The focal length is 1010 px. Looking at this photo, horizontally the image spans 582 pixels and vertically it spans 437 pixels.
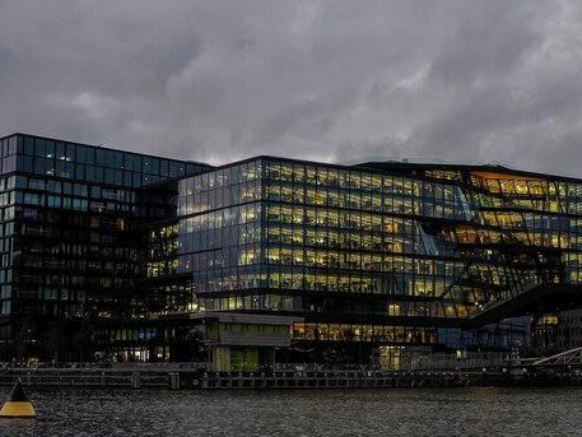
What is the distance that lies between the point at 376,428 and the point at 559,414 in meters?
23.9

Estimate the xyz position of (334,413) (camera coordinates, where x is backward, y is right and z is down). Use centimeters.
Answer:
(-7484, 321, 1446)

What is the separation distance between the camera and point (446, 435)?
56338 millimetres

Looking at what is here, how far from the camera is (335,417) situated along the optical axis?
7010 cm

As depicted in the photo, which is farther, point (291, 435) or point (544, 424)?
point (544, 424)

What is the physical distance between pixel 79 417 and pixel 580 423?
110ft

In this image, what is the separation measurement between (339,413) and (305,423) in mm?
11342

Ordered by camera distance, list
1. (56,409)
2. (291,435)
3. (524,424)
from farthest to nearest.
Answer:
(56,409) > (524,424) > (291,435)

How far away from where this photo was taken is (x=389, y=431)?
5843 cm

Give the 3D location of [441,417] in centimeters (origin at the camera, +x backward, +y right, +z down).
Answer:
(-7157, 1067, 1411)

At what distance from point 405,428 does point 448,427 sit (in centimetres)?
320

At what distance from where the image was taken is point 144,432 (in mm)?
56354

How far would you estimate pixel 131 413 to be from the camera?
74399mm

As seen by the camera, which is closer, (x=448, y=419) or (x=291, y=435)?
(x=291, y=435)

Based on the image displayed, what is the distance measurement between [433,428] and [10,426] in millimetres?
25062

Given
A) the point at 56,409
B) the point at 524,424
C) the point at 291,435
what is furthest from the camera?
the point at 56,409

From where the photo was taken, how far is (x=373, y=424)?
63.1 metres

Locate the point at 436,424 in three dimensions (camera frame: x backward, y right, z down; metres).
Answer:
(-63.91, 9.21, 13.09)

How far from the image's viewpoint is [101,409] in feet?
257

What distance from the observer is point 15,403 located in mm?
67379

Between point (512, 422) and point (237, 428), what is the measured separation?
19.6 m

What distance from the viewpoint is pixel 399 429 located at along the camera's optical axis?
59.5m
